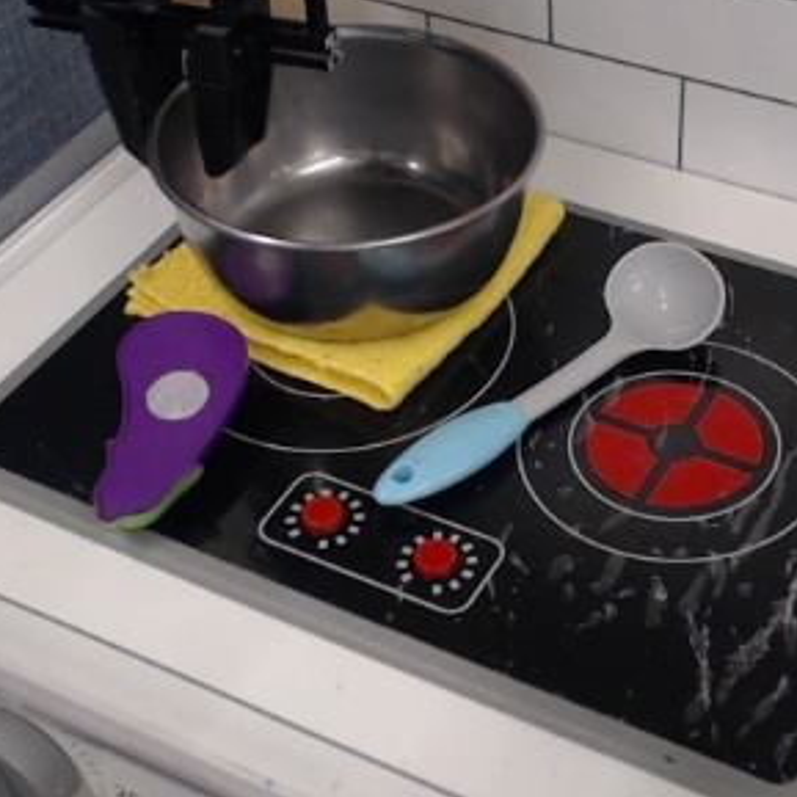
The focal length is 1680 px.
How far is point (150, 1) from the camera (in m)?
0.514
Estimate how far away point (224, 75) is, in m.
0.500
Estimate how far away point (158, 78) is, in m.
0.531
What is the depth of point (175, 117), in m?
0.545
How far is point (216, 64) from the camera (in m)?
0.498
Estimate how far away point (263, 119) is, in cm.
53.3
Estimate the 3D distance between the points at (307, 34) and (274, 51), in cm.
1.3
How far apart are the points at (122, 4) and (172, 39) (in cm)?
1.9
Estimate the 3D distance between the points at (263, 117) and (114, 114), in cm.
4.6
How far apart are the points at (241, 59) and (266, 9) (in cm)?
1.9
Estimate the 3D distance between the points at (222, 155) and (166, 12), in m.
0.045
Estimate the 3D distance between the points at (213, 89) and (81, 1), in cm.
4.9
